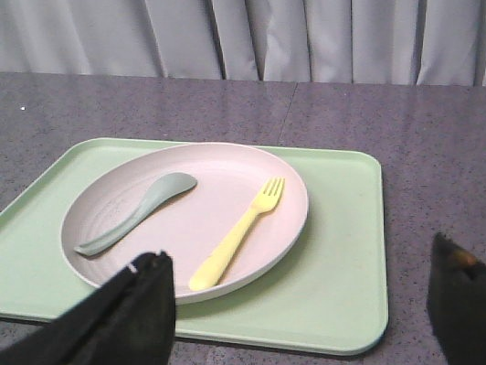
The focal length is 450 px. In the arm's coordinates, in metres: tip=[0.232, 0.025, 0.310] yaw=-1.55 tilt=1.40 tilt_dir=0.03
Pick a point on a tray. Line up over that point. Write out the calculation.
Tray: pixel (322, 301)
Spot straight below the gripper: below the image
Gap right in the image ≈ 0.008 m
Gap up in the image ≈ 0.168 m
Image right, in the arm's axes = (cos(yaw), sin(yaw)) = (cos(-1.55), sin(-1.55)) = (0.021, -1.000)
Image up, in the arm's axes = (-sin(yaw), cos(yaw)) = (1.000, 0.021)
Move = gap right × image right + gap up × image up = 0.008 × (0.021, -1.000) + 0.168 × (1.000, 0.021) = (0.168, -0.004) m
Goal = tip + move = (0.232, 0.025) + (0.168, -0.004) = (0.400, 0.021) m
Length of the move = √(0.168² + (-0.004)²) = 0.168 m
Lined up before moving (within 0.02 m)? 0.168 ≥ 0.02, so no
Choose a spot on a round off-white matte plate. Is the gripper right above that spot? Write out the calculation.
Round off-white matte plate: pixel (187, 227)
Spot straight below the gripper: below the image
Gap right in the image ≈ -0.117 m
Gap up in the image ≈ 0.258 m
Image right, in the arm's axes = (cos(yaw), sin(yaw)) = (cos(-1.55), sin(-1.55)) = (0.021, -1.000)
Image up, in the arm's axes = (-sin(yaw), cos(yaw)) = (1.000, 0.021)
Move = gap right × image right + gap up × image up = -0.117 × (0.021, -1.000) + 0.258 × (1.000, 0.021) = (0.256, 0.122) m
Goal = tip + move = (0.232, 0.025) + (0.256, 0.122) = (0.488, 0.147) m
Length of the move = √(0.256² + 0.122²) = 0.284 m
Lined up (within 0.02 m)? 0.284 ≥ 0.02, so no
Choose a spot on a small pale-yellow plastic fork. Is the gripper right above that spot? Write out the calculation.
Small pale-yellow plastic fork: pixel (214, 266)
Spot straight below the gripper: below the image
Gap right in the image ≈ -0.081 m
Gap up in the image ≈ 0.198 m
Image right, in the arm's axes = (cos(yaw), sin(yaw)) = (cos(-1.55), sin(-1.55)) = (0.021, -1.000)
Image up, in the arm's axes = (-sin(yaw), cos(yaw)) = (1.000, 0.021)
Move = gap right × image right + gap up × image up = -0.081 × (0.021, -1.000) + 0.198 × (1.000, 0.021) = (0.196, 0.085) m
Goal = tip + move = (0.232, 0.025) + (0.196, 0.085) = (0.428, 0.110) m
Length of the move = √(0.196² + 0.085²) = 0.214 m
Lined up (within 0.02 m)? 0.214 ≥ 0.02, so no
